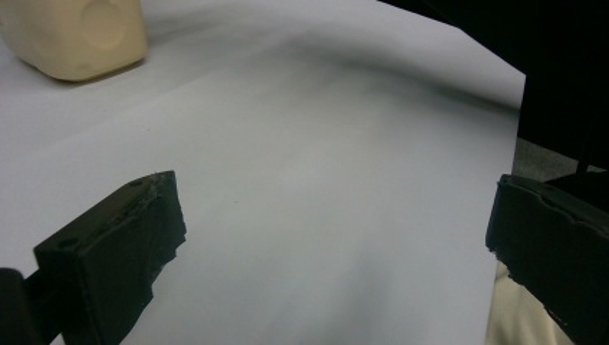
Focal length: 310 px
1. How far back from the lens is the cup at 76,35? I need it in cm.
21 cm
2. Tell me the distance between the spot at 398,104 and the cup at 76,35. I need it in cm.
26 cm
3. Compute the norm of the vector from the spot at 415,101 to the spot at 72,62. I need it in cm.
29 cm
